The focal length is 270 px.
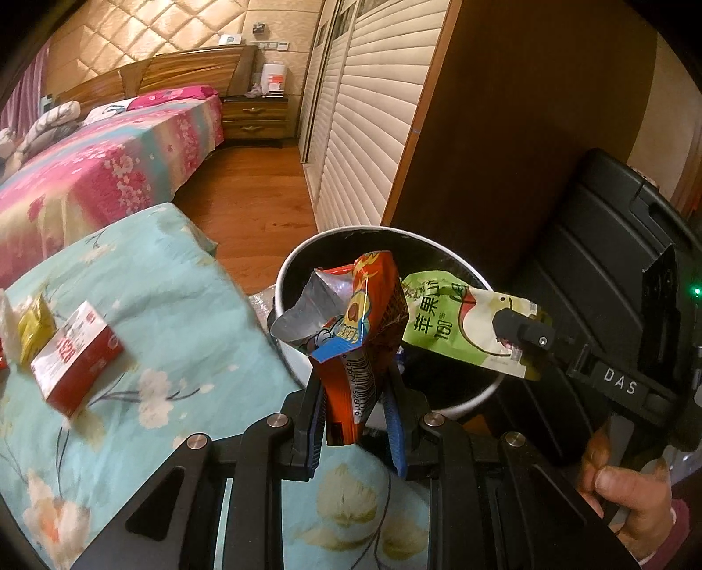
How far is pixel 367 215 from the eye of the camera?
1.938 ft

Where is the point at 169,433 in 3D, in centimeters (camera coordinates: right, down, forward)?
(-11.1, 7.9, 12.5)

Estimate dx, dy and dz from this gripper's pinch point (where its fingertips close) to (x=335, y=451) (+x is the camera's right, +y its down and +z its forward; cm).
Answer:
(-1.0, 5.1, 1.2)

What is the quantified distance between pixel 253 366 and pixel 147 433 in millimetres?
88

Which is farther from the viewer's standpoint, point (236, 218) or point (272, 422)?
point (236, 218)

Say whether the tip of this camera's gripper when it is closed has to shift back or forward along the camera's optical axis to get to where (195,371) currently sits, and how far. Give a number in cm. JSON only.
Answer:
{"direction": "forward", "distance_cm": 2.6}

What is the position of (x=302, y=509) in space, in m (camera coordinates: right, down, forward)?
(-0.027, 0.110, 0.116)

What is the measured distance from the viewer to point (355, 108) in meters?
0.63

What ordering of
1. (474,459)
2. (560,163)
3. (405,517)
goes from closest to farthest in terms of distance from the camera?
(474,459) → (405,517) → (560,163)

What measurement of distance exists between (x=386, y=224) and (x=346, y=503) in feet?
1.21

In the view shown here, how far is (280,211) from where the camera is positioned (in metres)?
1.18

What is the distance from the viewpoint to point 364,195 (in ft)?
1.96

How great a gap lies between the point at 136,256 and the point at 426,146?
1.179ft

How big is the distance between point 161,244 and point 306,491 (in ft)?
0.83

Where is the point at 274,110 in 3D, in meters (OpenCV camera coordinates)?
(-0.569, -1.385, 1.578)

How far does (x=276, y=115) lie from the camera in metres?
1.62

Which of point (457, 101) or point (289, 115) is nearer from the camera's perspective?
point (457, 101)

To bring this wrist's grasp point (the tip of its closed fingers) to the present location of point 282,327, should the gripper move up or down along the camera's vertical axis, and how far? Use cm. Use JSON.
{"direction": "up", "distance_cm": 2.6}

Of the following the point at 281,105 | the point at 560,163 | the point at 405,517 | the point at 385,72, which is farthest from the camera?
the point at 281,105

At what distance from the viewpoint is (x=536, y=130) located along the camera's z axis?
29.6 cm

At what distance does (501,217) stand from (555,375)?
1.031 ft

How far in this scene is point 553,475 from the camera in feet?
0.15

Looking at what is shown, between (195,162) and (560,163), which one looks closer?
(560,163)

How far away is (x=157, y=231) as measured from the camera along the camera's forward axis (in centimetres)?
23.5

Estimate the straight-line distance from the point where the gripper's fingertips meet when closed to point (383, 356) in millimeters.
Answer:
41

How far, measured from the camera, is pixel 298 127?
185.8 cm

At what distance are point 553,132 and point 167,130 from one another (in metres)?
1.24
